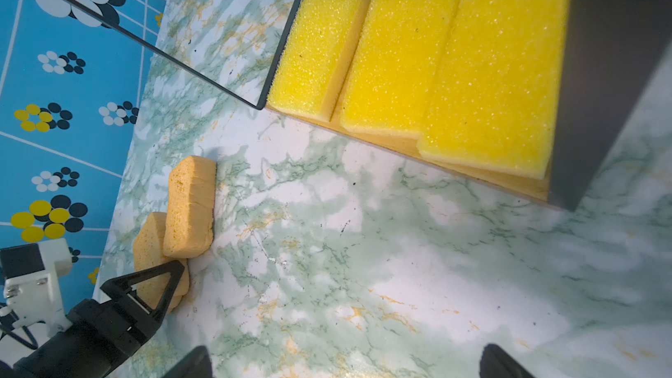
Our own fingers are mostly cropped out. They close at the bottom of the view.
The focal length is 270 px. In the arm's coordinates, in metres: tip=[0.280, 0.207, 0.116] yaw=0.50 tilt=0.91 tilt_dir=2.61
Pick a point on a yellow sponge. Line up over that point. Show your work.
Yellow sponge: at (491, 113)
Spot straight below the gripper: (430, 324)
Error right in the image ≈ 0.053 m
Error up in the image ≈ 0.108 m
Image right, in the arm's axes = (cos(yaw), sin(yaw)) = (cos(0.50), sin(0.50)) = (0.878, 0.479)
Image up, in the arm's axes = (-sin(yaw), cos(yaw)) = (-0.479, 0.878)
Move = error right · image right + error up · image up = 0.053 · (0.878, 0.479) + 0.108 · (-0.479, 0.878) = (-0.005, 0.120) m
New position = tip + move = (0.280, 0.207) + (-0.005, 0.120) = (0.275, 0.327) m
Distance to move = √((-0.005)² + 0.120²) = 0.120 m
Lined up already (within 0.02 m)? 0.120 ≥ 0.02, so no
